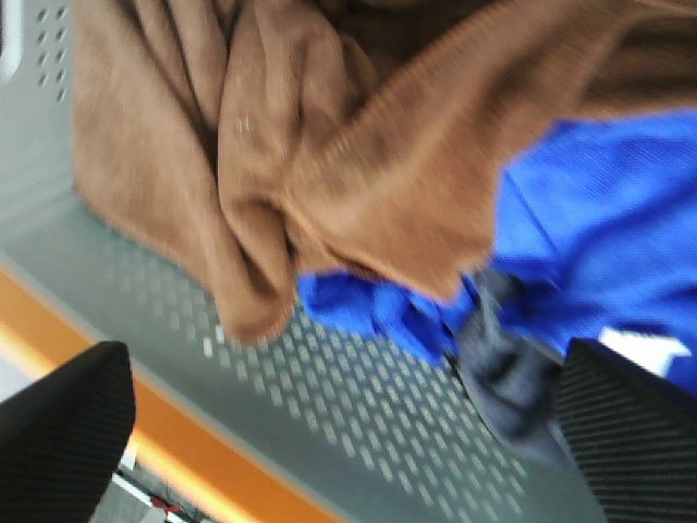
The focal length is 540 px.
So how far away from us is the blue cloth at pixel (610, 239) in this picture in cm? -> I'd estimate 23.5 cm.
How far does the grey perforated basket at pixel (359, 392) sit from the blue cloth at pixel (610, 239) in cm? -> The distance is about 14.4 cm.
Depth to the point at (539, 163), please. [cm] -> I'd say 23.9 cm.
